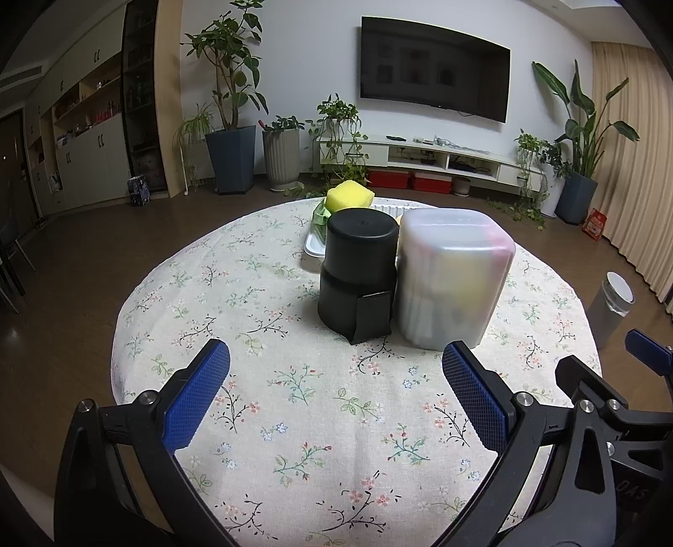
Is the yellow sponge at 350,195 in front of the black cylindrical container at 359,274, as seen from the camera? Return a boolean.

False

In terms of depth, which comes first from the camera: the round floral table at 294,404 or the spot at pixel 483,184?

The round floral table at 294,404.

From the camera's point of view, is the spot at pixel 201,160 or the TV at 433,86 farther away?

The spot at pixel 201,160.

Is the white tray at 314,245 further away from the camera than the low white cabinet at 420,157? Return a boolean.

False

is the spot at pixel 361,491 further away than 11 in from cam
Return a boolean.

False

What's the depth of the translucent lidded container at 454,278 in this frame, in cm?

Approx. 20.3 cm.

